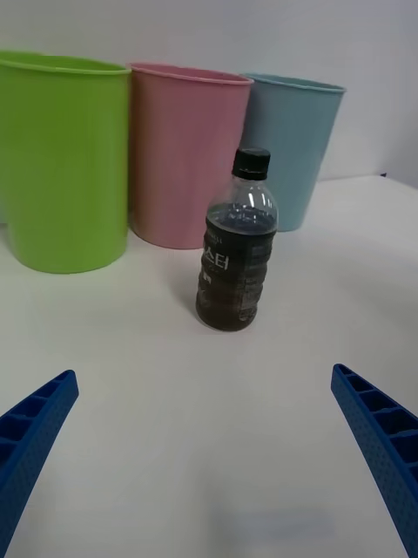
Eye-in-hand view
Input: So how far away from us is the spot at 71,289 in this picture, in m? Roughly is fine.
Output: 0.40m
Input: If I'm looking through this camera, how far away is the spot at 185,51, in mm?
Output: 512mm
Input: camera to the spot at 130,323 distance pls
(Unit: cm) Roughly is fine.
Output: 36cm
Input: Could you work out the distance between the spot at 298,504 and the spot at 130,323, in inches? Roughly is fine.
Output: 9in
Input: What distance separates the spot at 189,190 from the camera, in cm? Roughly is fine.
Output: 45cm
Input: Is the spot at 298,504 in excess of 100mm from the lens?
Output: Yes
